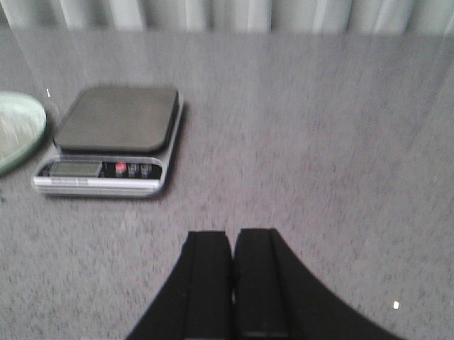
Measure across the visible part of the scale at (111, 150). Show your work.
True size ≈ 14.0 cm
Edges: (54, 140), (174, 143)
Size in the image = √((174 - 54)² + (143 - 140)²) = 120 px
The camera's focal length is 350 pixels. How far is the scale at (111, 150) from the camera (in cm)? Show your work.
Depth = focal length · true size / size in the image = 350 · 14.0 / 120 = 40.8 cm
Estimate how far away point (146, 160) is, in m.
0.409
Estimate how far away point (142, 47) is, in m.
0.674
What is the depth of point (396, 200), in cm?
39.1
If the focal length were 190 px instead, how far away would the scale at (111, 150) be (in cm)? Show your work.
Depth = focal length · true size / size in the image = 190 · 14.0 / 120 = 22.2 cm
